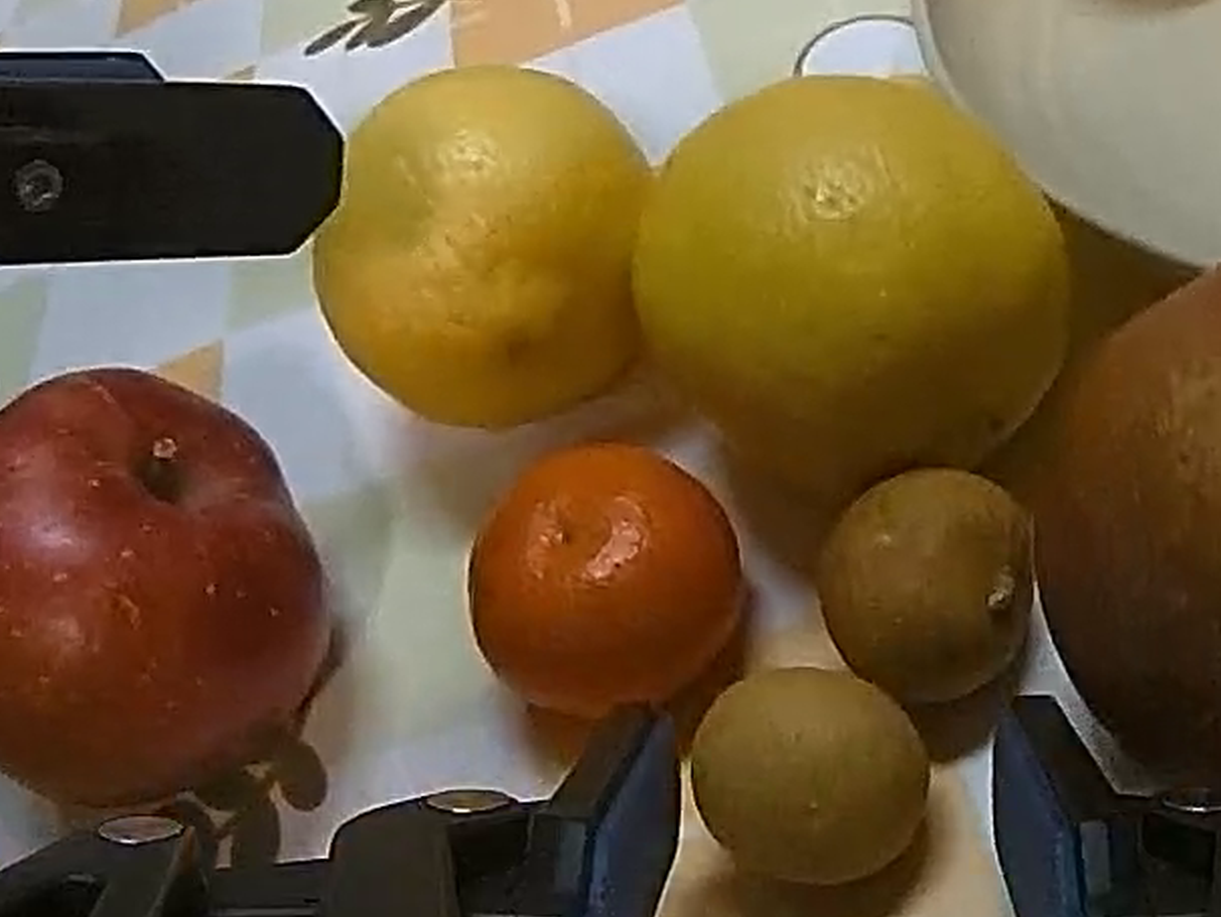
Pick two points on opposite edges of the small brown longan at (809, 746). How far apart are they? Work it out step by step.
Actual span ≈ 2.6 cm
Edge pixels: (809, 666), (809, 887)
Apparent span = 887 - 666 = 221 px
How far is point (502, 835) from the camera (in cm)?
10.2
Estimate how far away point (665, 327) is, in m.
0.205
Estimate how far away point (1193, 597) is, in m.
0.140
